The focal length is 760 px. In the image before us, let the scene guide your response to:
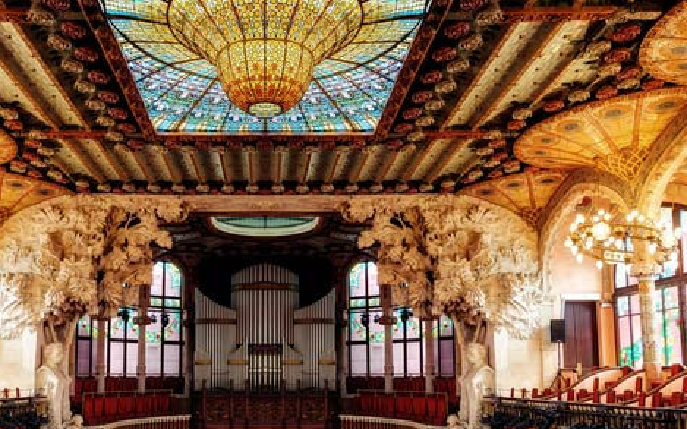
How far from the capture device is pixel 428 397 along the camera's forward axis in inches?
817

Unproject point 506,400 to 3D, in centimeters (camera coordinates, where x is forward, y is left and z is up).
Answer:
(1735, -363, -419)

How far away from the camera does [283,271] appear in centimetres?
2536

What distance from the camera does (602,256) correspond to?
14.0 meters

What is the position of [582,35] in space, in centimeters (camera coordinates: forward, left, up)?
(1117, -329, 247)

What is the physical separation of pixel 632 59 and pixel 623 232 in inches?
140

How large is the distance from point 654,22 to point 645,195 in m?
5.28

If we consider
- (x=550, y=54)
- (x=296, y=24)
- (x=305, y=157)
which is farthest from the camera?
(x=305, y=157)

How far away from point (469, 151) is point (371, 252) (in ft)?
29.8

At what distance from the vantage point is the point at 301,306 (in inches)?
997

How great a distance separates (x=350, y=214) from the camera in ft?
63.6

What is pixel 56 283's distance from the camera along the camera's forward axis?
18.1 m

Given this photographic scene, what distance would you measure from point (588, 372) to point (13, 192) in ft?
48.7

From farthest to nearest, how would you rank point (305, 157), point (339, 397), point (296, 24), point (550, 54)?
1. point (339, 397)
2. point (305, 157)
3. point (550, 54)
4. point (296, 24)

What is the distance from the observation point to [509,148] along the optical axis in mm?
16249

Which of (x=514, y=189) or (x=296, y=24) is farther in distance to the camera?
(x=514, y=189)

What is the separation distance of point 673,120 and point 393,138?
486cm

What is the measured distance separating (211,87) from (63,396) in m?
9.49

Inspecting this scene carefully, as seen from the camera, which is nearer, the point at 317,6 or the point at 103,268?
the point at 317,6

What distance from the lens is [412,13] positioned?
10260mm

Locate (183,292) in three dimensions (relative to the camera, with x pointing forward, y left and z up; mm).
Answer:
(25293, 5403, -2624)

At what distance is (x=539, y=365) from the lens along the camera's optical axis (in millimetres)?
19460

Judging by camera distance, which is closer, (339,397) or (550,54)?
(550,54)
